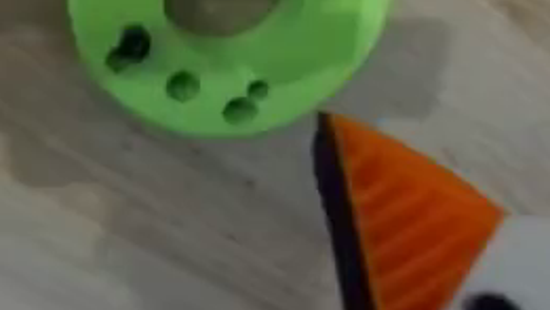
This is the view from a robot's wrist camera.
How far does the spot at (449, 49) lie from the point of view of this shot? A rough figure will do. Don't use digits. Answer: twenty-five centimetres
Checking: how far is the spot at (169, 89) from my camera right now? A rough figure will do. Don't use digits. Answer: twenty-two centimetres
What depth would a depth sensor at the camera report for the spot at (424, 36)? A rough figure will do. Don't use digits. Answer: twenty-five centimetres
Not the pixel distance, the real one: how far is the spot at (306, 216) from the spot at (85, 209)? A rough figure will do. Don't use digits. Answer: eight centimetres
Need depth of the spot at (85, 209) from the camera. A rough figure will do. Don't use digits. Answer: twenty-six centimetres
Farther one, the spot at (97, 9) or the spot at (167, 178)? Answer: the spot at (167, 178)
